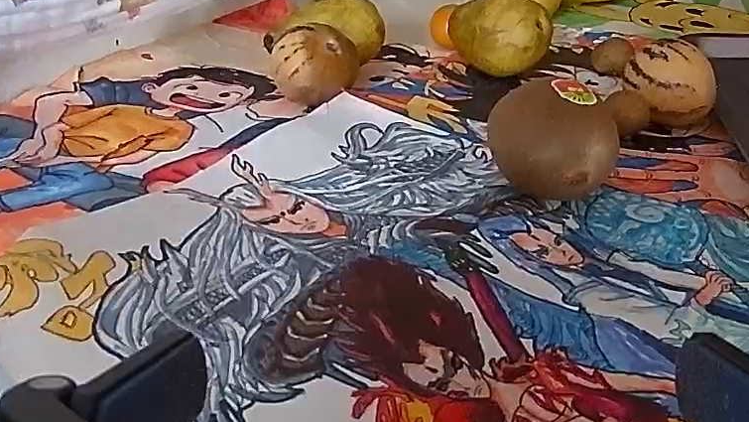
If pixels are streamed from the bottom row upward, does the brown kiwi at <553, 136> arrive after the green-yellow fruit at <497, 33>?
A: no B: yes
A
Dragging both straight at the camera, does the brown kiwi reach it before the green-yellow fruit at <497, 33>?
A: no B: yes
B
